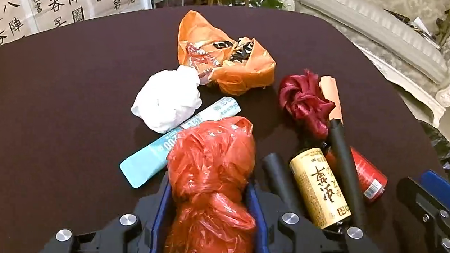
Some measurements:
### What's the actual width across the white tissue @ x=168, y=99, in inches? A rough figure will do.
2 inches

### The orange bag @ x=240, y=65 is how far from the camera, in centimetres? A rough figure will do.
16 centimetres

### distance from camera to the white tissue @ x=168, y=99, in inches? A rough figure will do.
6 inches

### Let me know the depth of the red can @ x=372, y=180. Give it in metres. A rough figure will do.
0.11 metres

